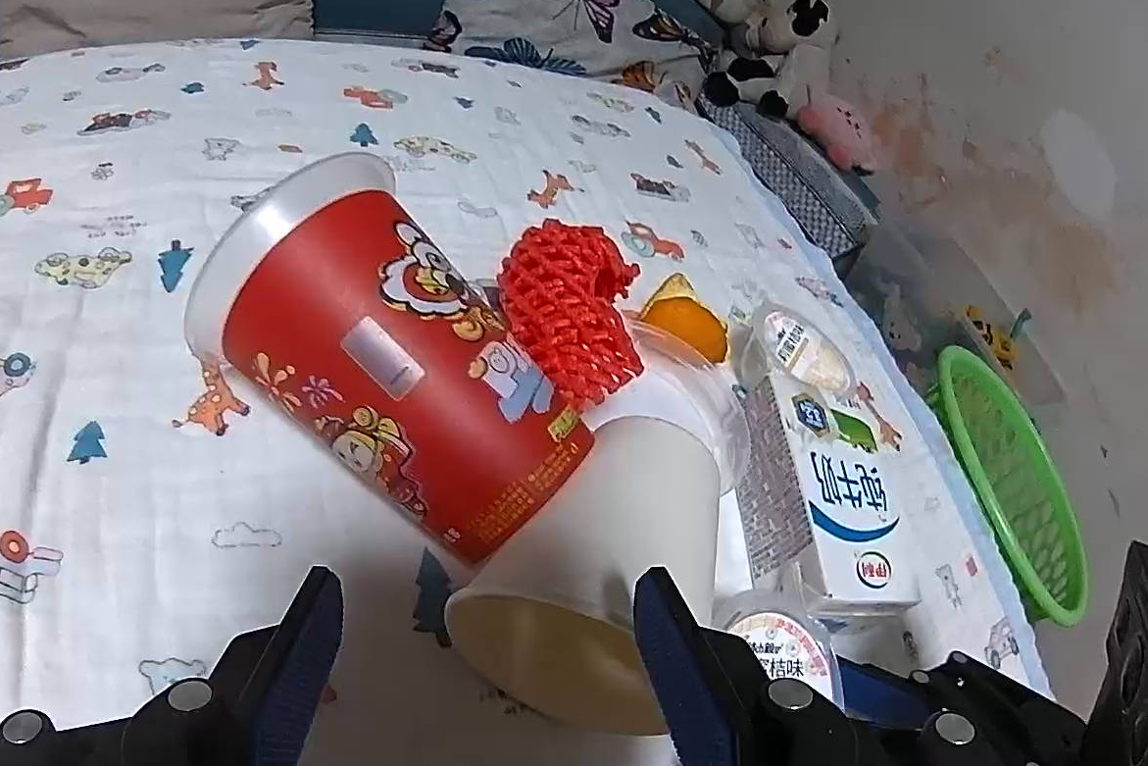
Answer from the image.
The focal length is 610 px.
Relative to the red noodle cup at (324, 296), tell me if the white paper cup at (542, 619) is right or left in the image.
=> right
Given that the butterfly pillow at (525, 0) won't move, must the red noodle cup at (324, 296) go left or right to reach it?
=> right
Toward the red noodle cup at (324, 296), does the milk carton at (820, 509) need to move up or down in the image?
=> up
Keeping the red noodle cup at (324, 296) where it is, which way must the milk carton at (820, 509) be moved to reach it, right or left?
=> left
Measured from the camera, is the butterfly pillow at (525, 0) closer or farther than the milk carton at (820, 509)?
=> farther
